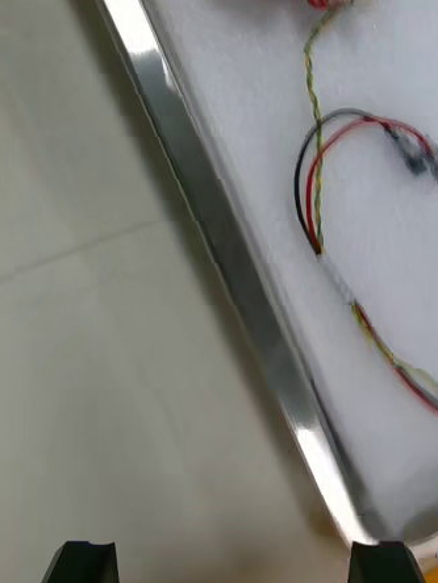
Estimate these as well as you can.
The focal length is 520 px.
ok so the point at (13, 104) and the point at (212, 417), which one is further away from the camera in this shot
=> point at (212, 417)
i need the depth for the point at (375, 519)
(in millimetres) Roughly is fine. Digits only.
=> 249
distance from camera to the point at (108, 140), in millimetres? Roughly is fine. Digits only.
=> 191
Can you tell how far the point at (24, 240) is from the camera, in millimetres? Roughly is fine. Digits only.
=> 191
How far is the point at (375, 519) away from the point at (200, 240), in millimetres? Roughly is fine. Digits only.
=> 162
Checking: how far is the point at (13, 104) from the point at (212, 417), in millimetres? Roughly is fine. Digits only.
=> 142
Find the distance between the point at (200, 240) and the camera. (in millimetres) Roughly is fine. Digits only.
=> 206
Check: the point at (159, 23) nearer than 300 mm to camera?
=> yes
